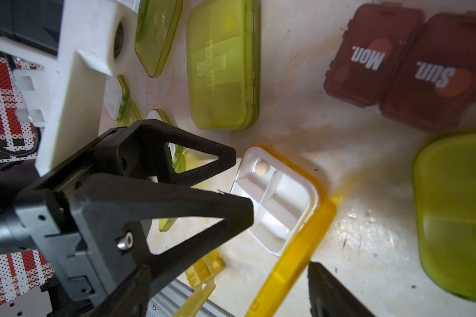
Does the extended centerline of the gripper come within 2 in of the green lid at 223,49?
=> No.
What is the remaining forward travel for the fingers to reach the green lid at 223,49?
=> ~0.115 m.
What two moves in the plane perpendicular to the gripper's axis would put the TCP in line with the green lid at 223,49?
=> 0.003 m to the left and 0.094 m up.
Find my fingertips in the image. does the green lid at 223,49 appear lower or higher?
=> Higher.
